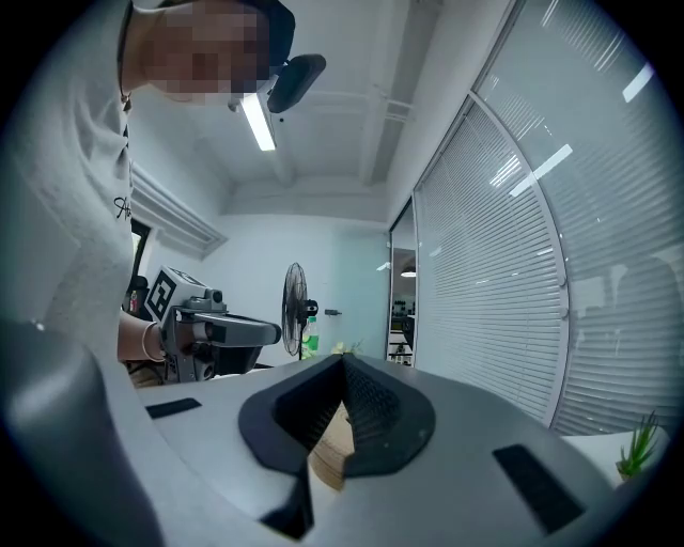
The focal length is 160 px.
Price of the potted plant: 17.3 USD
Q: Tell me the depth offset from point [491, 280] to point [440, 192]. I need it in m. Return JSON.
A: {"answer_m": 0.47}
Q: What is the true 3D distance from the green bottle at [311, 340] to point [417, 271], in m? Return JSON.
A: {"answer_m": 1.22}
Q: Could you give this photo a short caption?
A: Fisheye gripper view of a bright office
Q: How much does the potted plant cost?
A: 17.3 USD
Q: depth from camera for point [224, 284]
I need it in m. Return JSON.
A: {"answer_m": 2.29}
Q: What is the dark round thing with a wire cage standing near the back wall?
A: It is an electric fan.
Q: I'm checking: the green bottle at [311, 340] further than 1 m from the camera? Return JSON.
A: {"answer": false}
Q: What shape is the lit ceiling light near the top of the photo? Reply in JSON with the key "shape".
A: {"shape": "long rectangle"}
